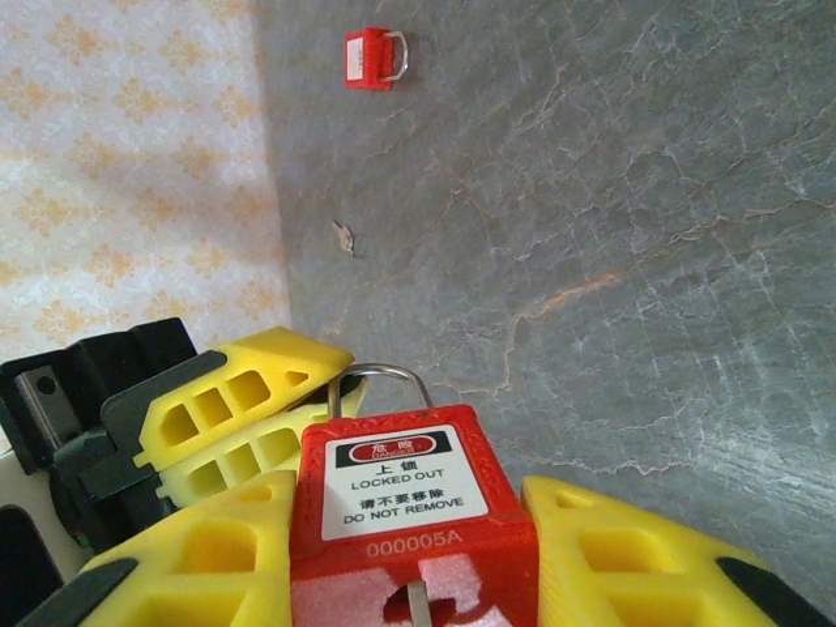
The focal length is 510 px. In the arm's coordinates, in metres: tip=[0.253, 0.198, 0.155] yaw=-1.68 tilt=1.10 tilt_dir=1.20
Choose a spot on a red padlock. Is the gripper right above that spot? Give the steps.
Red padlock: pixel (408, 490)
Spot straight below the gripper: (822, 376)
Gap right in the image ≈ 0.006 m, after correcting for the viewing angle (in raw pixels, the point is left of the landing spot)
Gap up in the image ≈ 0.008 m, after correcting for the viewing angle (in raw pixels, the point is below the landing spot)
Image right, in the arm's axes = (cos(yaw), sin(yaw)) = (cos(-1.68), sin(-1.68)) = (-0.109, -0.994)
Image up, in the arm's axes = (-sin(yaw), cos(yaw)) = (0.994, -0.109)
Move = gap right × image right + gap up × image up = 0.006 × (-0.109, -0.994) + 0.008 × (0.994, -0.109) = (0.007, -0.007) m
Goal = tip + move = (0.253, 0.198) + (0.007, -0.007) = (0.260, 0.191) m
Distance to move = √(0.007² + (-0.007)²) = 0.010 m
Lined up (within 0.02 m)? 0.010 < 0.02, so yes
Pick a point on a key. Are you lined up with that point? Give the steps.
Key: pixel (342, 235)
Spot straight below the gripper: (822, 376)
Gap right in the image ≈ -0.407 m
Gap up in the image ≈ 0.015 m
Image right, in the arm's axes = (cos(yaw), sin(yaw)) = (cos(-1.68), sin(-1.68)) = (-0.109, -0.994)
Image up, in the arm's axes = (-sin(yaw), cos(yaw)) = (0.994, -0.109)
Move = gap right × image right + gap up × image up = -0.407 × (-0.109, -0.994) + 0.015 × (0.994, -0.109) = (0.059, 0.403) m
Goal = tip + move = (0.253, 0.198) + (0.059, 0.403) = (0.312, 0.601) m
Distance to move = √(0.059² + 0.403²) = 0.407 m
Lined up (within 0.02 m)? 0.407 ≥ 0.02, so no
